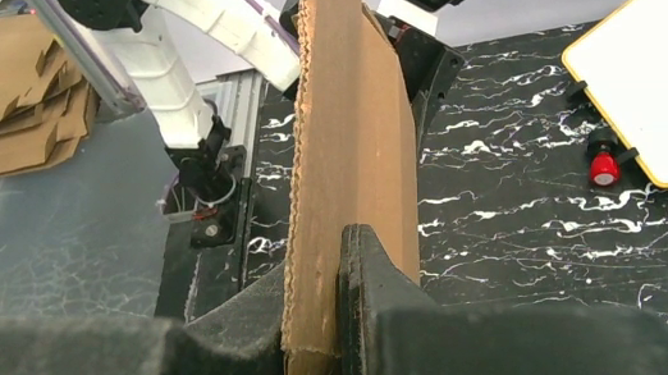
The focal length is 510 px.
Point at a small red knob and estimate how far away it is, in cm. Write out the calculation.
Pixel: (603, 165)
Endpoints: (605, 152), (605, 186)
Apparent span = 186 - 152 = 34 px
Physical span ~ 4.5 cm
Depth = focal length * physical span / apparent span = 510 * 4.5 / 34 = 67.5 cm
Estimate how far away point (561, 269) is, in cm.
62.2
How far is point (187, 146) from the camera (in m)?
0.682
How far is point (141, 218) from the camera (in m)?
0.815
